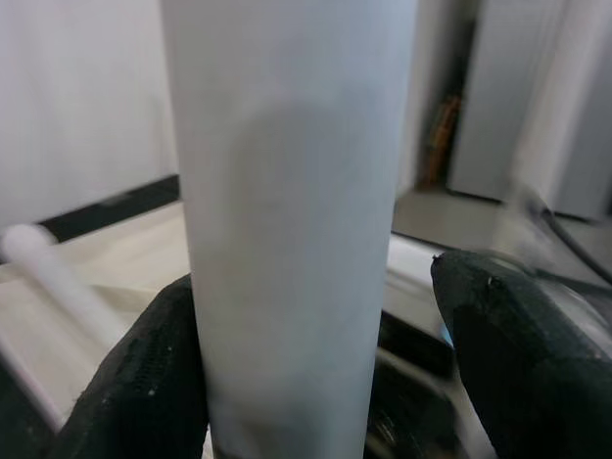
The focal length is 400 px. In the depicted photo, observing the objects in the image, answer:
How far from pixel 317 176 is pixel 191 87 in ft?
0.073

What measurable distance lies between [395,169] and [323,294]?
23mm

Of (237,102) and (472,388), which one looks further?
(472,388)

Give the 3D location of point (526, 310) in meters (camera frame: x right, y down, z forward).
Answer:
(0.035, 0.013, 0.064)

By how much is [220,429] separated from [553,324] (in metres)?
0.061

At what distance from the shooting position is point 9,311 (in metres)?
0.389

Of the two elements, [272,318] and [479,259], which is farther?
[479,259]

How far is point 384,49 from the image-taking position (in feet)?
0.180

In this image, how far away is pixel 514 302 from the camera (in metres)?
0.066

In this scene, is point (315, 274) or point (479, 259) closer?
point (315, 274)

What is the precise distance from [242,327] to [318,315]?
12 mm

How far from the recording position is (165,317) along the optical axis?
71 millimetres

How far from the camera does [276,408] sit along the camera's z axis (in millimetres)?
69

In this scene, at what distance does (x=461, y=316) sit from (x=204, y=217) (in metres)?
0.053

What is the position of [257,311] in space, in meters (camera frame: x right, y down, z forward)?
(-0.007, 0.013, 0.061)

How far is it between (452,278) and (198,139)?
57 millimetres

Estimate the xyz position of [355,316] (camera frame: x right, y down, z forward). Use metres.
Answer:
(0.008, 0.014, 0.066)

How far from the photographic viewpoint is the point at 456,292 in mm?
80

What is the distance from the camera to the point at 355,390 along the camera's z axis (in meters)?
0.073

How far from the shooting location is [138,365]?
6.2 centimetres

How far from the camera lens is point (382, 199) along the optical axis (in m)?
0.062
